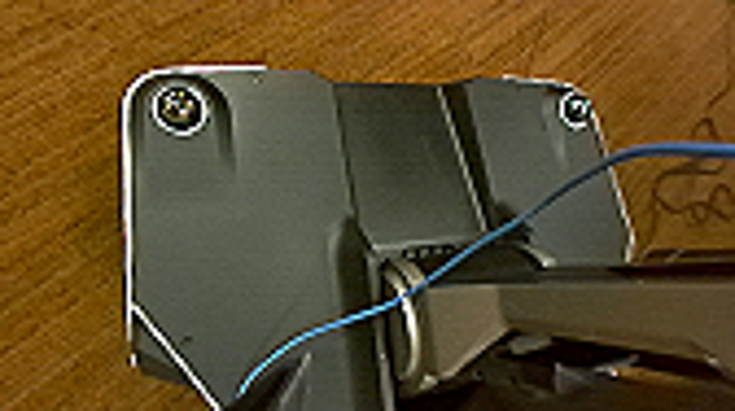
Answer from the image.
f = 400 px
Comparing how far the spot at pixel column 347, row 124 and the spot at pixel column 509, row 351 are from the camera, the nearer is the spot at pixel column 509, row 351.
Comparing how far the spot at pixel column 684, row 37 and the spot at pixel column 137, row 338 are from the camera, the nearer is the spot at pixel column 137, row 338.
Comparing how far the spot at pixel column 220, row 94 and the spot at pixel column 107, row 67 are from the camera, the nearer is the spot at pixel column 220, row 94.
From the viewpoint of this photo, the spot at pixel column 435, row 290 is 32 cm away.
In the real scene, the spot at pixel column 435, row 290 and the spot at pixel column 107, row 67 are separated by 68 cm, point to point.
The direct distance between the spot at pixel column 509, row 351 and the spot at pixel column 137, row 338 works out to 32 cm.
